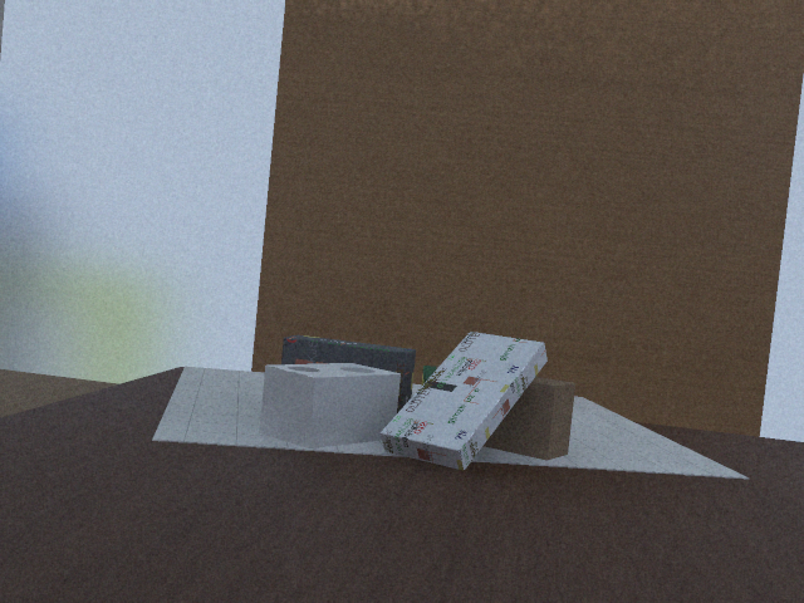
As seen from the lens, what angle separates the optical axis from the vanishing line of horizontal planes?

About 3°

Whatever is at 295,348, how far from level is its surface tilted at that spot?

About 90°

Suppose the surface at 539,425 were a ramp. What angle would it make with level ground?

About 90°

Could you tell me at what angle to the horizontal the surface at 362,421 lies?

About 90°

